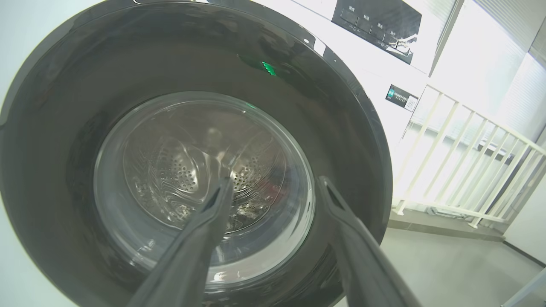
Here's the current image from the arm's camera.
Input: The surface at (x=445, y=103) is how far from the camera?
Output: The surface at (x=445, y=103) sits about 1.279 m away.
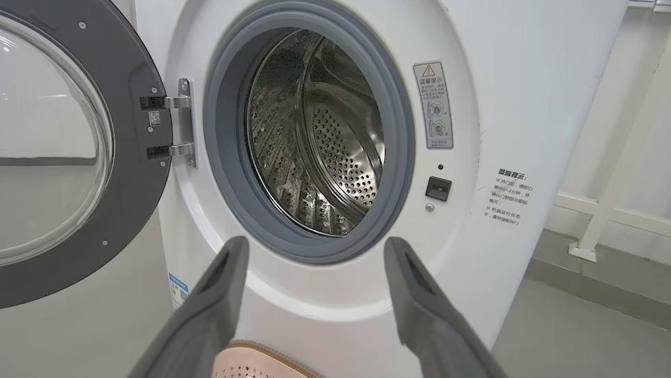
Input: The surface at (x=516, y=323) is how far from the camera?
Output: The surface at (x=516, y=323) sits about 0.896 m away.
